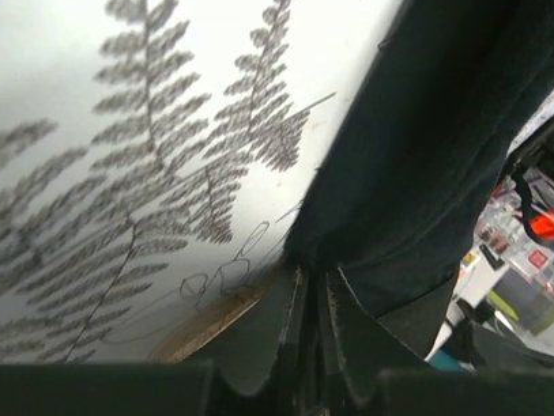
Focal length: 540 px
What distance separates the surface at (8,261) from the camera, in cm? Its depth is about 6.2 cm.
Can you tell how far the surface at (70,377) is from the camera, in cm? About 3.4 cm from the camera.
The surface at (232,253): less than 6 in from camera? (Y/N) Y.
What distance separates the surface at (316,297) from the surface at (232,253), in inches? It comes to 1.5 in.
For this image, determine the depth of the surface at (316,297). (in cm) The camera is 14.0 cm from the surface at (316,297).
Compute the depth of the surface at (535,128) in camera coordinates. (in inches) Maybe 15.8 in.
